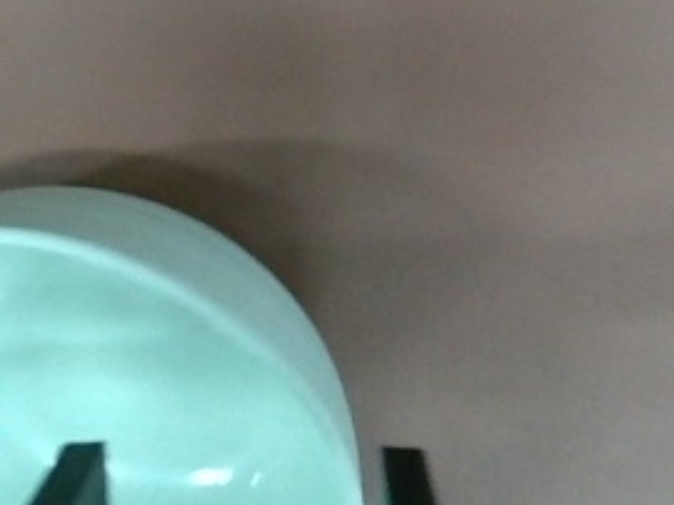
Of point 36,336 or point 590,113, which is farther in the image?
point 36,336

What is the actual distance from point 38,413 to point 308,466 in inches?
2.62

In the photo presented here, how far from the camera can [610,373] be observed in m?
0.236

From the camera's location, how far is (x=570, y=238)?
0.715ft

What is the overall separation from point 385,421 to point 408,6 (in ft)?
0.353

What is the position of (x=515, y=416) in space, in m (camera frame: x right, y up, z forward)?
(0.044, -0.040, 0.246)

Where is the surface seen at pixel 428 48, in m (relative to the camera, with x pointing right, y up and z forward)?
(0.019, 0.043, 0.199)

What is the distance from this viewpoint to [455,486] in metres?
0.258

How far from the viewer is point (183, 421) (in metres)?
0.233

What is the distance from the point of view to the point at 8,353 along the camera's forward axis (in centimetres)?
22.9

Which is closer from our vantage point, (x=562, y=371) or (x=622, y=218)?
(x=622, y=218)

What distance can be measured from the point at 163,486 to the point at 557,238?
10.9cm

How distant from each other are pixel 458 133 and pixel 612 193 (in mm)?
36

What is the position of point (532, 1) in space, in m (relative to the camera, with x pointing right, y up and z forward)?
(0.040, 0.051, 0.194)

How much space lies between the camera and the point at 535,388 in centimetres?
24.0

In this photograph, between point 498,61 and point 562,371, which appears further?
point 562,371

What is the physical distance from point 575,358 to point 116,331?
0.356 feet

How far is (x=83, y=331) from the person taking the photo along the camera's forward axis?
0.746 feet

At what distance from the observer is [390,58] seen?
0.201m

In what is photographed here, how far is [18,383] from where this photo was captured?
0.231 meters

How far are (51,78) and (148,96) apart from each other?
2.2 cm
